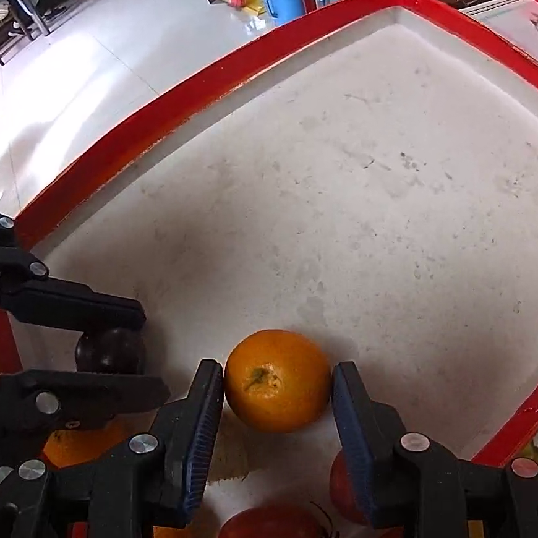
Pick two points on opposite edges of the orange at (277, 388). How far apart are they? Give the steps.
Actual span ≈ 3.2 cm
Edges: (277, 329), (277, 432)
Span in the image = 432 − 329 = 103 px
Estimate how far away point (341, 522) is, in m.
0.11
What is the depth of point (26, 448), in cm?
7.8
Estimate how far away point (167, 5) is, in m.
1.94
